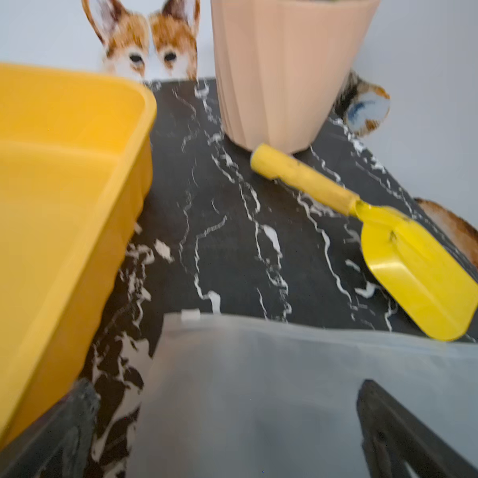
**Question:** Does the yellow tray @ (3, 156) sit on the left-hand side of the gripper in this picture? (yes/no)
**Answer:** Yes.

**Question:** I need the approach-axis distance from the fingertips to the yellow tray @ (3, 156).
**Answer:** 182 mm.

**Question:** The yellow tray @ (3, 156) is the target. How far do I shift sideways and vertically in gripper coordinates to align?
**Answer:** Left: 202 mm / up: 45 mm.

